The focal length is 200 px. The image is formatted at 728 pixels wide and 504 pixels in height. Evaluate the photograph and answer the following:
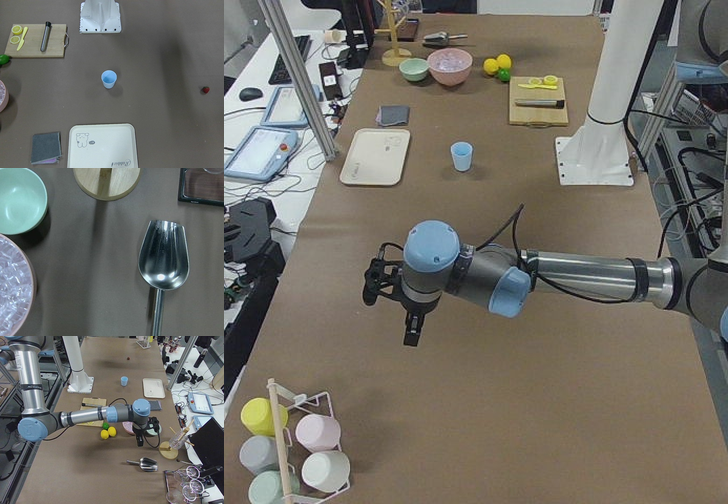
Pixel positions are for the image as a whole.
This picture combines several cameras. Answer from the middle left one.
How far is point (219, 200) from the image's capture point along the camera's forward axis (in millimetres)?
430

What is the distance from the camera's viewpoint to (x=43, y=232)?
0.41 meters

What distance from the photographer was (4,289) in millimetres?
356

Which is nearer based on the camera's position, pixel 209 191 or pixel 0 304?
pixel 0 304

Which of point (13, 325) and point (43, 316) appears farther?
point (43, 316)

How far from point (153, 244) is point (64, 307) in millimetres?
222

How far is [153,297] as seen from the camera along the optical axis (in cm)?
41.1

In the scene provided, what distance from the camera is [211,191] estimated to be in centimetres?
43.1

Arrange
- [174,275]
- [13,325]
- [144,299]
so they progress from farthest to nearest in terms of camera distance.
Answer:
[144,299], [174,275], [13,325]

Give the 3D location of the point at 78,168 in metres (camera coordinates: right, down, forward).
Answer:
(-0.072, -0.182, 0.420)

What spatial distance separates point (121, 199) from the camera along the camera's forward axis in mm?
429

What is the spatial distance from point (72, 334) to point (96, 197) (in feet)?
0.96

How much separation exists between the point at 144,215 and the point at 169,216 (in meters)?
0.05

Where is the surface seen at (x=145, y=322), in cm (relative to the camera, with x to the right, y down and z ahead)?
(6.8, 14.4, 40.5)

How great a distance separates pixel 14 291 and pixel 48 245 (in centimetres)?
11.4

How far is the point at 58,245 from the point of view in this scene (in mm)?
414

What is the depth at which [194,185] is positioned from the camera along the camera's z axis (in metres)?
0.43
